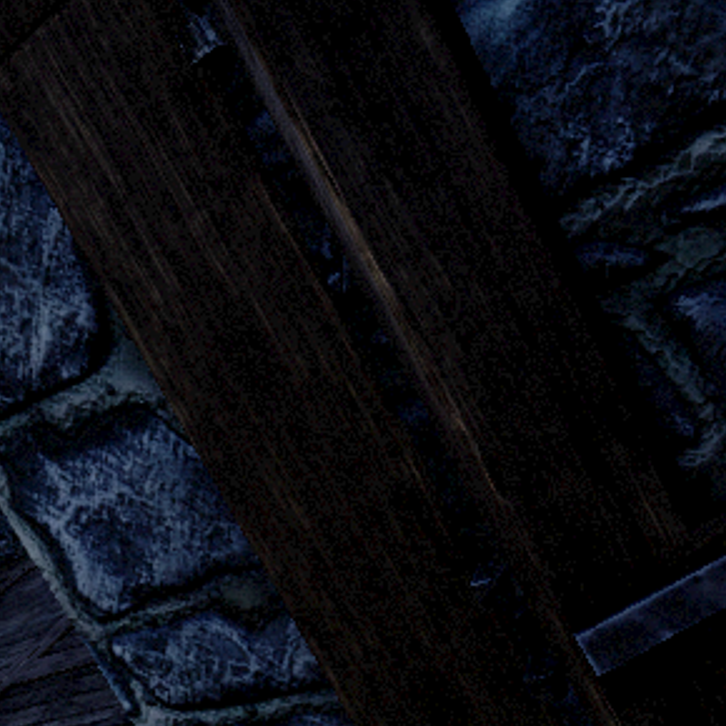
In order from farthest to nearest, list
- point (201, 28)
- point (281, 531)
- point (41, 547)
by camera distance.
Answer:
1. point (41, 547)
2. point (281, 531)
3. point (201, 28)

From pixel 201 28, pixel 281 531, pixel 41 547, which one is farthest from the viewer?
pixel 41 547

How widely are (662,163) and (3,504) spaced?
1.56m

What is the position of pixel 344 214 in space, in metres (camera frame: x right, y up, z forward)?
(-0.03, 0.20, 1.10)

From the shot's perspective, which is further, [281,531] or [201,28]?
[281,531]

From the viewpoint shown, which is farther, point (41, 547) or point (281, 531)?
point (41, 547)

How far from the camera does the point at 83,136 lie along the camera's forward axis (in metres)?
1.41

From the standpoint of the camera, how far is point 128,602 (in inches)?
69.6

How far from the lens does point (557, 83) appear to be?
117 centimetres

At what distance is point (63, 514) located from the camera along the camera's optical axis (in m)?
1.75

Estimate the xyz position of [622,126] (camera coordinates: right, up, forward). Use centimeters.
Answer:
(35, 33, 116)

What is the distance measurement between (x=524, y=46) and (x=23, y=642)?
7050mm

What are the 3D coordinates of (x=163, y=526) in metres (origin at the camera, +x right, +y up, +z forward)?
(-0.43, -0.35, 1.66)

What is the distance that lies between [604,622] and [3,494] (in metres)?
1.35

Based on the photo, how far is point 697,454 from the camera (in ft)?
4.17

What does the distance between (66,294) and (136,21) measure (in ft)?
1.76

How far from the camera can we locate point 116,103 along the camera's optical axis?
53.8 inches

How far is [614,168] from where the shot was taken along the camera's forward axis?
1180 mm

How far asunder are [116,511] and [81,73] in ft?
2.92

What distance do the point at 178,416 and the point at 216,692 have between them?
681 mm

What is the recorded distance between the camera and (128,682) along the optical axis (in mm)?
1866

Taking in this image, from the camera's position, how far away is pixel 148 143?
4.50 feet
